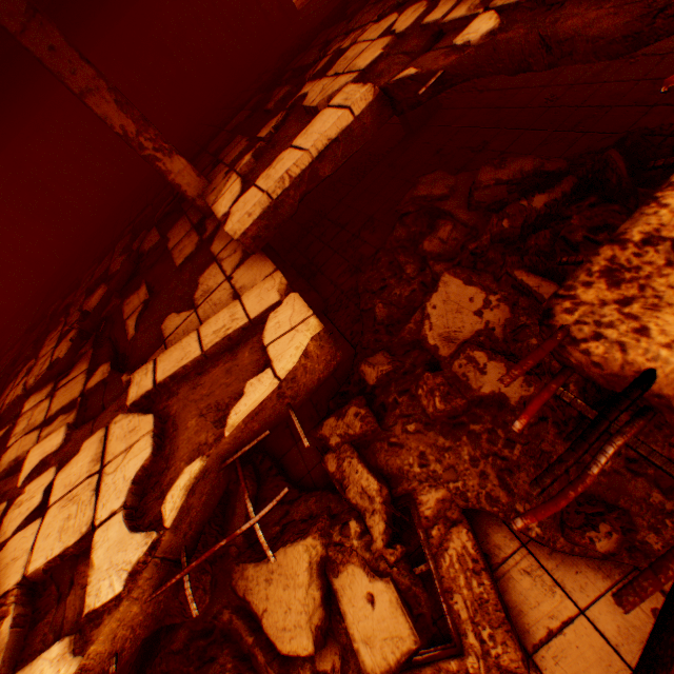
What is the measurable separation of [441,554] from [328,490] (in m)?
1.48

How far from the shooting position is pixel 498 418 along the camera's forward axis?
11.6ft

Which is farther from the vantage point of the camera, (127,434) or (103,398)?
(103,398)

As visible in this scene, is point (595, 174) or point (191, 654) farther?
point (595, 174)

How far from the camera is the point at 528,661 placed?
8.82 ft

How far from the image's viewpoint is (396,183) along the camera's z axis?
776 centimetres

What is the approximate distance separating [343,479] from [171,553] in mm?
2176

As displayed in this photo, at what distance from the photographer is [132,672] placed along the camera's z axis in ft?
11.1

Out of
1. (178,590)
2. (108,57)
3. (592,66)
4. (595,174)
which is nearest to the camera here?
(178,590)

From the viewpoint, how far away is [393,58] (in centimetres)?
347

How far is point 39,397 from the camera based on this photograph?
4582mm

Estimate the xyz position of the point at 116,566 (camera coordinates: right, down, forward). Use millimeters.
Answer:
(-1392, 1446, 2127)

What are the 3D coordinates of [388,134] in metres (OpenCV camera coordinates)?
(1.43, -5.66, 9.41)

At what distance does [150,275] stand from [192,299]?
4.91 feet

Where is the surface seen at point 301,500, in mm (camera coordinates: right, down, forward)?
(-437, 2029, 4176)

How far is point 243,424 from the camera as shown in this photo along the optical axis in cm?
261

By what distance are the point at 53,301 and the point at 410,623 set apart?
29.8 ft

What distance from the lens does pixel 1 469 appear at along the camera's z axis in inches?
148

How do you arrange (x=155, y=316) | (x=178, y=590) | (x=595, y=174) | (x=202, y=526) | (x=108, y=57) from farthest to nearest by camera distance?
(x=108, y=57)
(x=155, y=316)
(x=595, y=174)
(x=178, y=590)
(x=202, y=526)

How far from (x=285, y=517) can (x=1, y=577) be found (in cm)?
245

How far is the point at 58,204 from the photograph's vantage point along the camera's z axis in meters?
10.2

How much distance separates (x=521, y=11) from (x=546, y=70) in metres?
0.53

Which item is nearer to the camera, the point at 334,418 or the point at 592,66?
the point at 334,418
